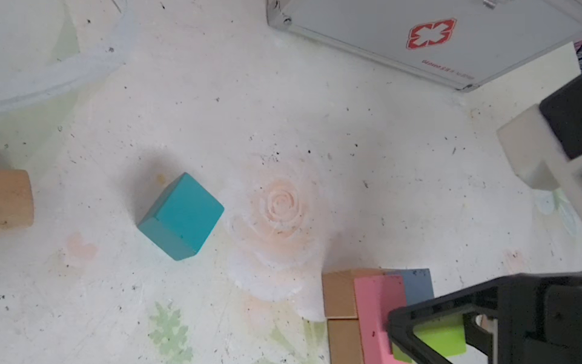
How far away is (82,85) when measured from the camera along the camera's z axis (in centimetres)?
21.9

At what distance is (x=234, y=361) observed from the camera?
232mm

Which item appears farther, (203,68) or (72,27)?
(203,68)

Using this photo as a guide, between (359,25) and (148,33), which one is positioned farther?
(359,25)

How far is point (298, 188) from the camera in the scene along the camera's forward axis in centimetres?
29.7

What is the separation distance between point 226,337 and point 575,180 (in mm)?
181

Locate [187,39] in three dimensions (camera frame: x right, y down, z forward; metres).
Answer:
(-0.071, -0.089, 0.272)

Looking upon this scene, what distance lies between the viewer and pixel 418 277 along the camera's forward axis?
27.9 cm

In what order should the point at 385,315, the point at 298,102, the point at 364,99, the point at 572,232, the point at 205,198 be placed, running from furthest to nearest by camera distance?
the point at 572,232, the point at 364,99, the point at 298,102, the point at 385,315, the point at 205,198

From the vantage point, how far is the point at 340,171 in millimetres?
327

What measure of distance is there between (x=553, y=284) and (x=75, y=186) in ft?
0.726

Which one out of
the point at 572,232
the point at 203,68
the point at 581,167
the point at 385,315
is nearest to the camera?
the point at 581,167

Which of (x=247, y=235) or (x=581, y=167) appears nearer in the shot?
(x=581, y=167)

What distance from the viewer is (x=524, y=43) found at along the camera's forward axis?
1.287 ft

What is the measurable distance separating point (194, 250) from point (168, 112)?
0.090m

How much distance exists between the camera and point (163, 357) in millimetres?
207

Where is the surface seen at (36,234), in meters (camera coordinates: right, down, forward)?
(-0.127, 0.024, 0.185)

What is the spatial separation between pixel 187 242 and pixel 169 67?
115 mm

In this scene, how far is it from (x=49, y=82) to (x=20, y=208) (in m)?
0.078

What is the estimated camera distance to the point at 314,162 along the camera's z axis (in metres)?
0.313

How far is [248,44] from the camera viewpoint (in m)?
0.303

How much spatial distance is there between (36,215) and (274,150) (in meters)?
0.159

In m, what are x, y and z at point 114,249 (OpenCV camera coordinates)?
(-0.096, 0.034, 0.206)
